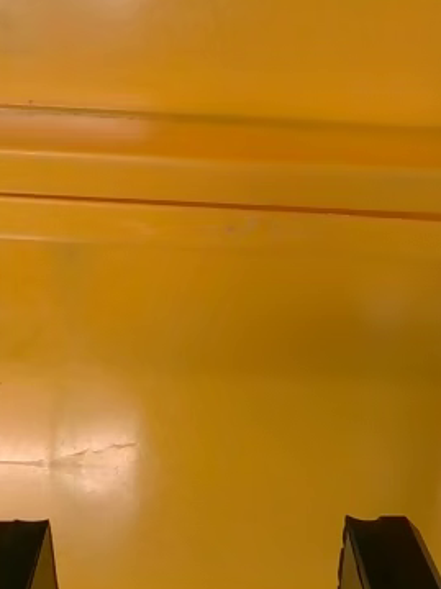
Query: Next: pixel (4, 27) or pixel (312, 447), which is closer to the camera?
[A] pixel (4, 27)
[B] pixel (312, 447)
Result: A
Query: Which is farther out, pixel (245, 105) or pixel (133, 356)?
[A] pixel (133, 356)
[B] pixel (245, 105)
Result: A
Query: what is distance of pixel (392, 243) to the camera
[A] 220 mm
[B] 381 mm
Result: A
Query: dist pixel (133, 356) to pixel (245, 105)?
[A] 125 mm
[B] 229 mm
Result: A
Query: How far back from the lens is pixel (281, 118)?
[A] 469 mm
[B] 82 mm
[C] 147 mm
[D] 262 mm
Result: D
